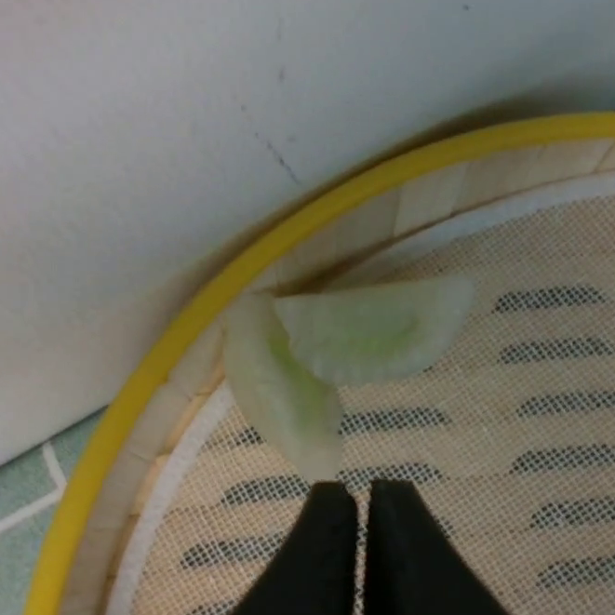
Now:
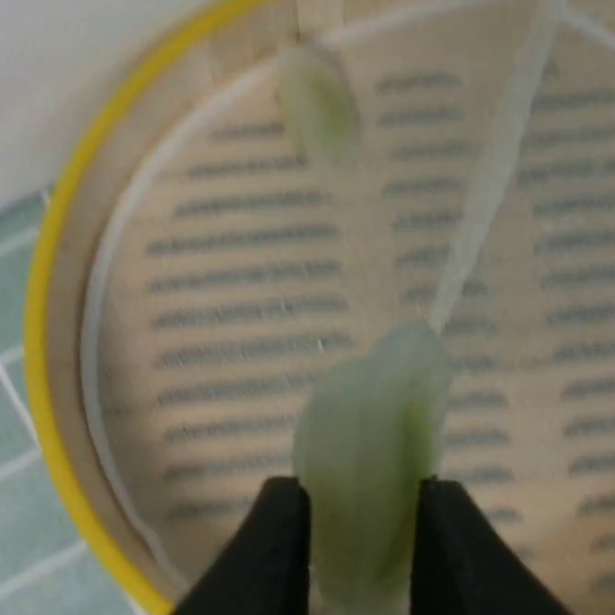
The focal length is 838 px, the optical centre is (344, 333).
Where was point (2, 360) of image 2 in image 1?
out of view
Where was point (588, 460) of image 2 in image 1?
out of view
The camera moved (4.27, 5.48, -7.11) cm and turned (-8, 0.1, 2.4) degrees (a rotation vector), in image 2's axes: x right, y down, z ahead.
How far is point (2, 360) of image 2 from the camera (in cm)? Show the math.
Match in image 1: out of view, so can't triangulate
Depth ≈ 29.8 cm
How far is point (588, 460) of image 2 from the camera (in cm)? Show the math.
Match in image 1: out of view, so can't triangulate
Depth ≈ 28.3 cm
